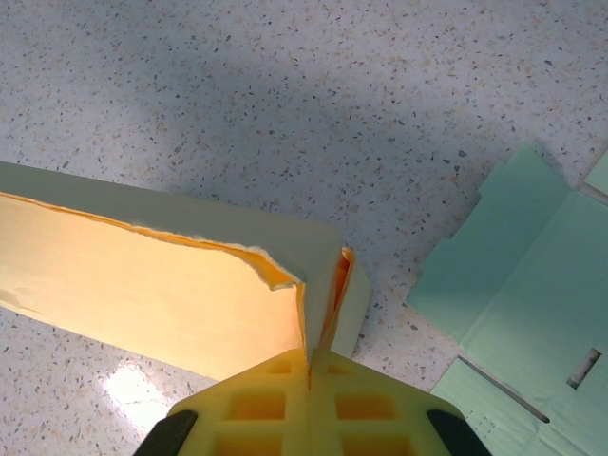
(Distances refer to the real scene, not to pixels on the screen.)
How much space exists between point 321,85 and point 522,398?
0.646ft

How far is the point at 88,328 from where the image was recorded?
0.112 m

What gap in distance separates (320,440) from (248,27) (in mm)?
260

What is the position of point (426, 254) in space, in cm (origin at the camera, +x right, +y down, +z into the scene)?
(6.3, 1.2, 19.3)

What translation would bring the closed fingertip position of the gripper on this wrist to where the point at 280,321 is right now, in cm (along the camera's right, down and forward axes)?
(-0.8, -1.2, 0.0)

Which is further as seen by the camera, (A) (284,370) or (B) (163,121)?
(B) (163,121)

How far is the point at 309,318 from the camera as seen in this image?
7.9 cm

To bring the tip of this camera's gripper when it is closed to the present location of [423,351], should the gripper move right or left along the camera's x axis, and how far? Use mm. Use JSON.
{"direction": "right", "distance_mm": 57}

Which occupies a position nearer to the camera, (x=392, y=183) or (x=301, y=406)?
(x=301, y=406)

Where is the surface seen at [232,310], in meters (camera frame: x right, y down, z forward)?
(-0.019, 0.020, 0.096)

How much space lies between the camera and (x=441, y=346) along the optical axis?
0.182 meters

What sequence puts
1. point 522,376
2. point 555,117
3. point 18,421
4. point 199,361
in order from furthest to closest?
point 18,421 > point 555,117 > point 522,376 > point 199,361

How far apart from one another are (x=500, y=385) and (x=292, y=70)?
0.685ft

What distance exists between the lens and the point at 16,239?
0.112m

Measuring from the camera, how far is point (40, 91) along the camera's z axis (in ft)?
0.903

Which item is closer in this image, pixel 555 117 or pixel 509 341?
pixel 509 341

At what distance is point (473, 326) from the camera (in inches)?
7.04

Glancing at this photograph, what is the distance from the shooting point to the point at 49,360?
224 millimetres

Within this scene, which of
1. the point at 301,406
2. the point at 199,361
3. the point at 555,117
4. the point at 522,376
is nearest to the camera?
the point at 301,406

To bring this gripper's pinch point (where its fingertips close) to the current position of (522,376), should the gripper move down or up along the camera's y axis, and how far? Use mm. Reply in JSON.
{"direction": "down", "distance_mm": 32}

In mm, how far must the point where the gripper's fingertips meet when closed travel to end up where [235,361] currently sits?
21

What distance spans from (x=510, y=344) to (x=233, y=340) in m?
0.140

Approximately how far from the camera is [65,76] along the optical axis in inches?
10.77

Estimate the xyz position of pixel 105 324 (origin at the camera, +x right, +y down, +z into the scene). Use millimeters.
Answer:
(-59, 27, 109)

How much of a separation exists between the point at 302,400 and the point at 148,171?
0.695ft

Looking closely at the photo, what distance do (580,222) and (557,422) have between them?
0.093 m

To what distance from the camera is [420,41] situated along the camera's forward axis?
22.0 centimetres
